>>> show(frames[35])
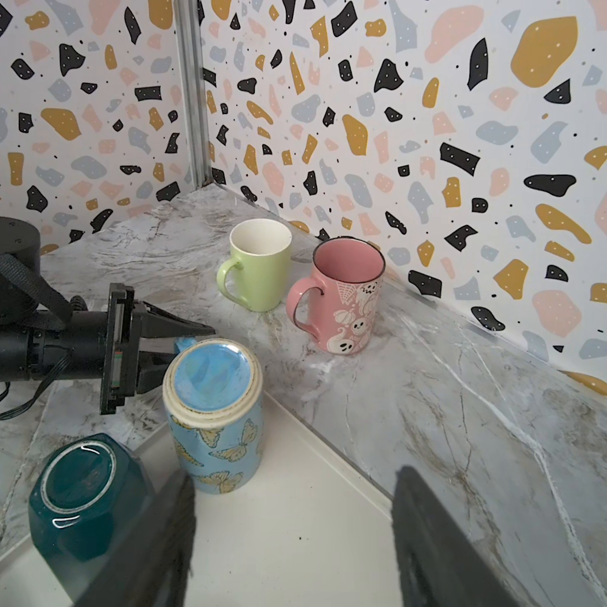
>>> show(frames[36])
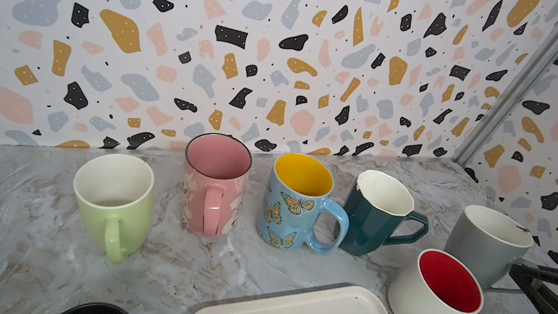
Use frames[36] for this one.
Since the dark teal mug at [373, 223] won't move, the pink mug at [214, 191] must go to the right in the image to meet it.
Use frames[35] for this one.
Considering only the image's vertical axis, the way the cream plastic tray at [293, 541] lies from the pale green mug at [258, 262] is down.
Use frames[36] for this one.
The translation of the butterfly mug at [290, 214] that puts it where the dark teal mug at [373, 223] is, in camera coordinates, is 12 cm to the right, 1 cm down and 1 cm forward.
